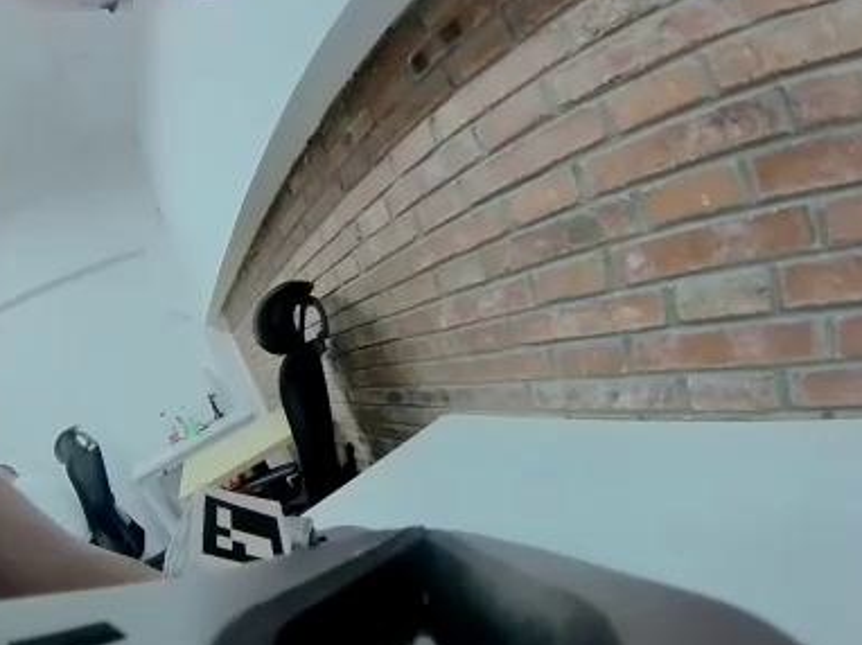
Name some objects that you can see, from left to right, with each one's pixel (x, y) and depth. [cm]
black and white marker board: [226, 526]; 16.9 cm
black office chair: [292, 323]; 76.0 cm

